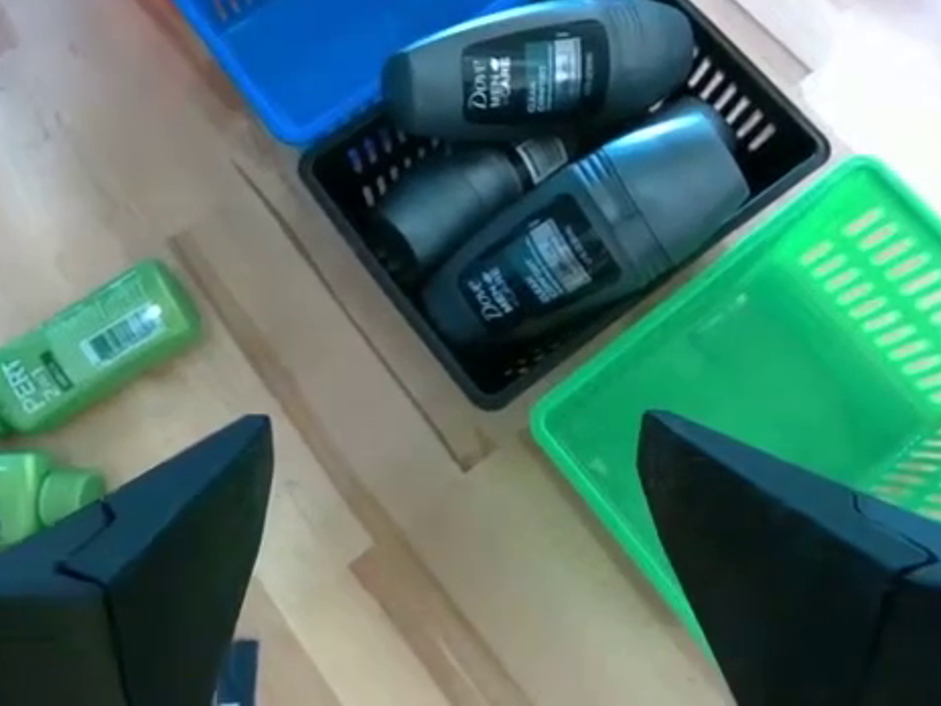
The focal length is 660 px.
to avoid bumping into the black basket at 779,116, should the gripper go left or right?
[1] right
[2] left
2
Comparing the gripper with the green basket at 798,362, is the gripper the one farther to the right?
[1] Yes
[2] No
2
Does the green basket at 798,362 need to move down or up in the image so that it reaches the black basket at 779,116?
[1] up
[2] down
1
